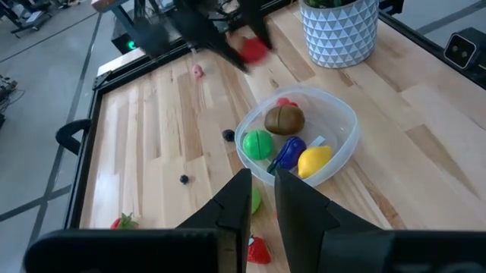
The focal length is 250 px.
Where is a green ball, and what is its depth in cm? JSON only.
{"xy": [257, 140], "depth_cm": 37.6}
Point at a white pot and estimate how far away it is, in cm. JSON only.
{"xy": [339, 27], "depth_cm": 40.7}
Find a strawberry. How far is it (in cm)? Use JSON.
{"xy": [259, 255], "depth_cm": 31.4}
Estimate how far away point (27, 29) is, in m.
4.56
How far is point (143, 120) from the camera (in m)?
0.59
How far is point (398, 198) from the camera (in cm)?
31.5
